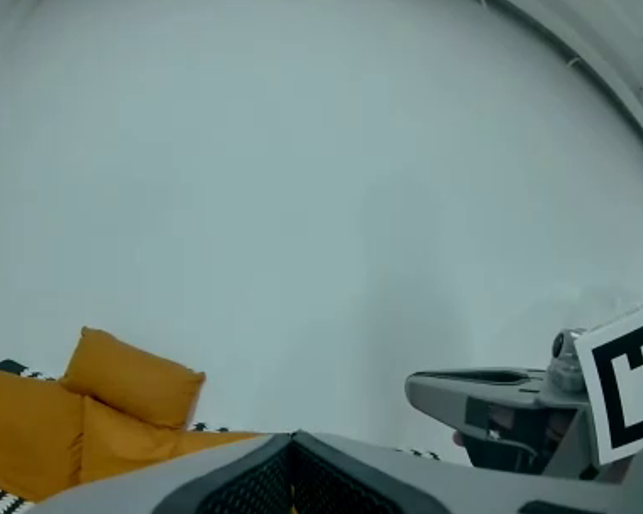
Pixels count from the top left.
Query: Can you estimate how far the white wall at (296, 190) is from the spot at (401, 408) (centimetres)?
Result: 68 centimetres
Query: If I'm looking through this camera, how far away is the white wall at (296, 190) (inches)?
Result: 27 inches
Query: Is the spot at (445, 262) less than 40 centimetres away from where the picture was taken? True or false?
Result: false
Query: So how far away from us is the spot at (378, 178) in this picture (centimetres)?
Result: 74 centimetres
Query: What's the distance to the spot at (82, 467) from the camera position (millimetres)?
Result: 282 millimetres
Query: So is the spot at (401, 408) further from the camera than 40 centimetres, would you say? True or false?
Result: true
